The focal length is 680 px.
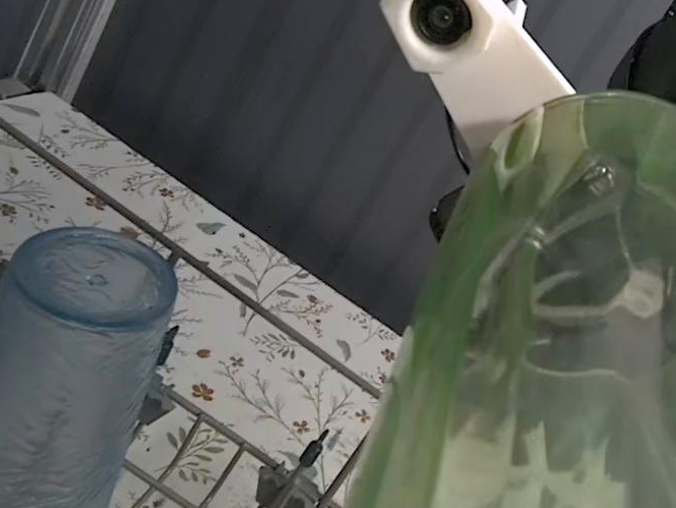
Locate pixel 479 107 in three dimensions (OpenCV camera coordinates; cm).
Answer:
(5.2, -5.1, 25.3)

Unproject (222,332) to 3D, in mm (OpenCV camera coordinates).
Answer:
(-87, 60, 667)

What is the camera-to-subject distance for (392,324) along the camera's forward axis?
2.719 ft

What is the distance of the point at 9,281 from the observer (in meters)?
0.36

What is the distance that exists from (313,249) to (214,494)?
0.34 meters

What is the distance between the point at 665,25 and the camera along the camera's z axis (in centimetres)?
28.3

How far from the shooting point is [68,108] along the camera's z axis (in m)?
0.82

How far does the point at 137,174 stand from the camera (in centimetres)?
78.4

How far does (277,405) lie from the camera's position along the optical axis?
0.63 m

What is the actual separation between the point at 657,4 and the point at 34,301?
54.4 centimetres

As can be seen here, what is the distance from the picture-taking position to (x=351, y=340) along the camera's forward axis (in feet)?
2.40

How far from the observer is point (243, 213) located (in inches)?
33.50

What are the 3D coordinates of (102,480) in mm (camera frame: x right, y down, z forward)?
(-105, 102, 411)

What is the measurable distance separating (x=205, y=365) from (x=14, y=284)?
0.29 m

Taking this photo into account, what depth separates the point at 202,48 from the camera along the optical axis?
2.625 ft

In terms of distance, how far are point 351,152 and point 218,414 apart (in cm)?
29.7
